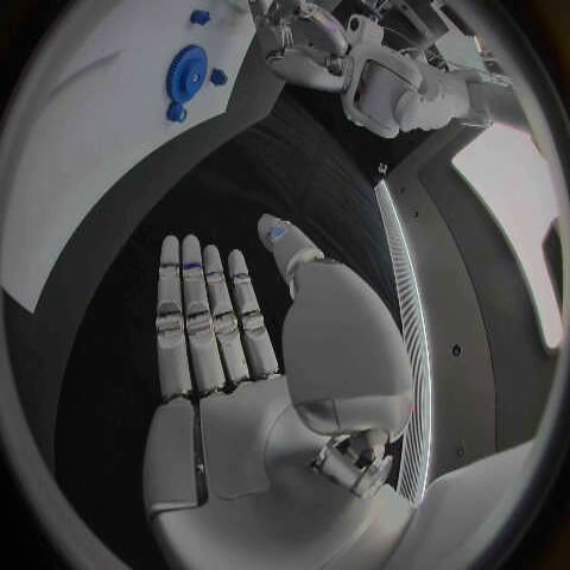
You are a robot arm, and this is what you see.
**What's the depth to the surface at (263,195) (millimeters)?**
~812 millimeters.

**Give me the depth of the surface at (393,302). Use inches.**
~50.5 inches.

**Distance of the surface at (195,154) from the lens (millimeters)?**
~265 millimeters.

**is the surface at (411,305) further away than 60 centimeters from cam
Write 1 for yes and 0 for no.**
1

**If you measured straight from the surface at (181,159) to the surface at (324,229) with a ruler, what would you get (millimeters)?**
~920 millimeters.

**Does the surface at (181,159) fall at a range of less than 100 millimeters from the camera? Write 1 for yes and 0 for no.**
0

